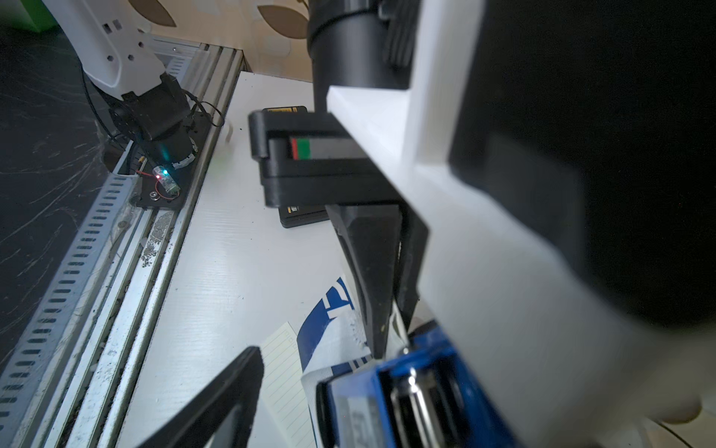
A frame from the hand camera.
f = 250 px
the surface at (x=308, y=45) to the surface at (x=173, y=200) straight line	0.408m
which farther the surface at (x=308, y=45) vs the surface at (x=173, y=200)	The surface at (x=173, y=200)
depth reading for the surface at (x=310, y=188)	0.087m
the surface at (x=316, y=171)–the surface at (x=310, y=188) distance	0.006m
camera-to-surface at (x=273, y=71) distance	0.654m
estimated 3D distance, the surface at (x=273, y=71) to the surface at (x=293, y=187)	0.700m
the surface at (x=176, y=199) or the surface at (x=293, y=187) farther away	The surface at (x=176, y=199)
